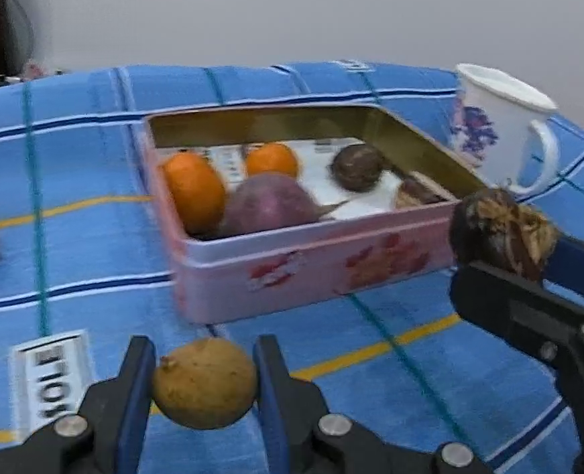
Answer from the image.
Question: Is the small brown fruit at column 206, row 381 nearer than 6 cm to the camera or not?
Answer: Nope.

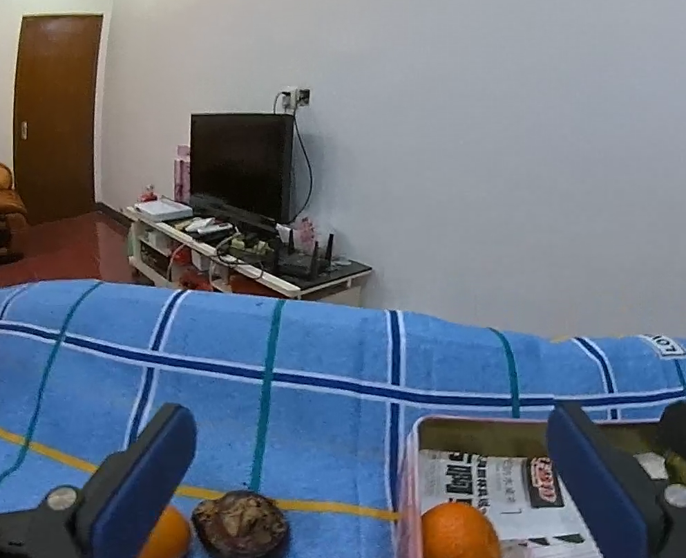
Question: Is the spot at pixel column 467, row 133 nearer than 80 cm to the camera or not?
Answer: Nope.

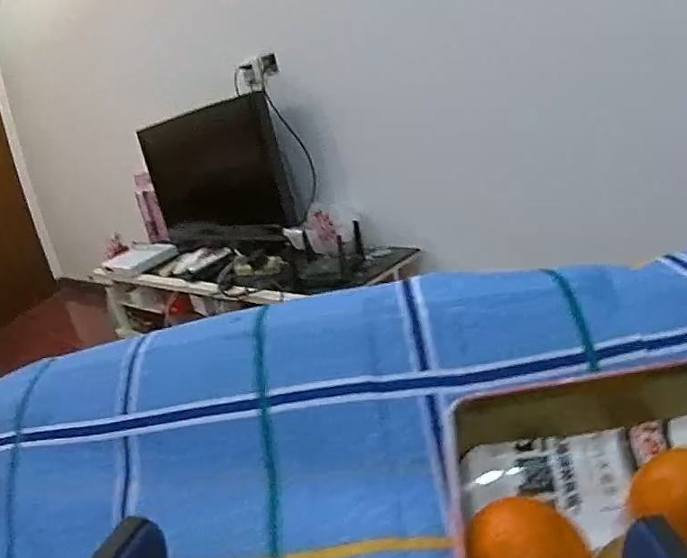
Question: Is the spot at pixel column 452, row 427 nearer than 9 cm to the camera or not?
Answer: Nope.

